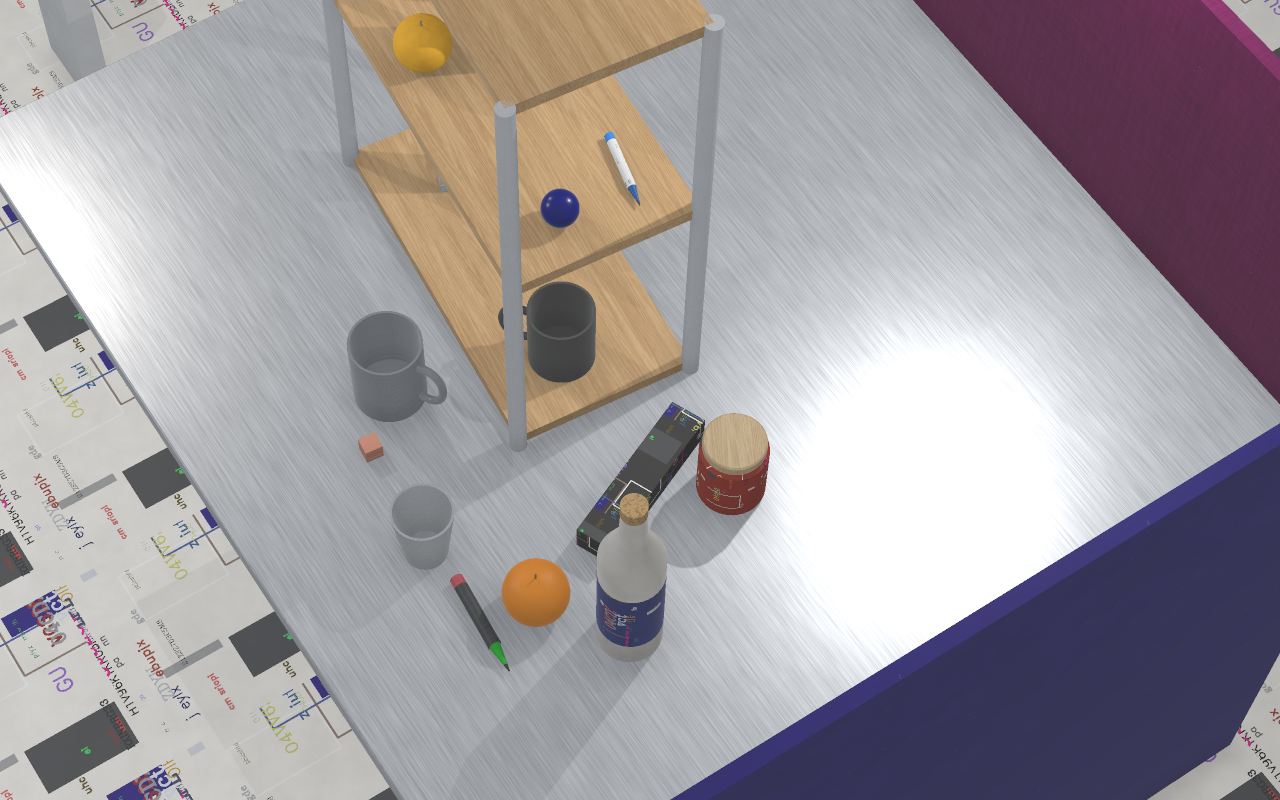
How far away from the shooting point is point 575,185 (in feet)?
9.387

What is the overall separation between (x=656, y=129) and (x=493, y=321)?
0.363 metres

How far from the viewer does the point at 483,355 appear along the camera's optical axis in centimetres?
312.1

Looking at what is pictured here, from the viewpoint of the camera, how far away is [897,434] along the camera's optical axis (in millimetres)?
3095

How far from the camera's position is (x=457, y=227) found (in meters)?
3.215

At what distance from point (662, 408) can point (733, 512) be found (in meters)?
0.169

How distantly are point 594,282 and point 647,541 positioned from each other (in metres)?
0.522

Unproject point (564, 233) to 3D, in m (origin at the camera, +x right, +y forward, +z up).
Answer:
(-0.082, 2.828, 0.181)

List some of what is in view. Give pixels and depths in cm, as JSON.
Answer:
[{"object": "jar", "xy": [732, 464], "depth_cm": 294.4}, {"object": "bottle", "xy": [631, 585], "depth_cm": 277.4}]

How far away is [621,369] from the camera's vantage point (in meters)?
3.115

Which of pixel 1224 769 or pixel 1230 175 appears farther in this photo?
pixel 1224 769

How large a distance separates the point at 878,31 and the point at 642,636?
96.2 cm

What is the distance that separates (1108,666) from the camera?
3007 millimetres

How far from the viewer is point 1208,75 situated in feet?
9.571

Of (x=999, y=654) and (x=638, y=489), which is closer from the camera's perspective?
(x=999, y=654)

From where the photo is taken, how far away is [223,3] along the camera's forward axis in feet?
14.434

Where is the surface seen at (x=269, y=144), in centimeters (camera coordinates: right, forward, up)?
(-47.0, 329.4, 32.4)

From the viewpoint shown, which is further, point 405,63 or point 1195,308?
point 1195,308
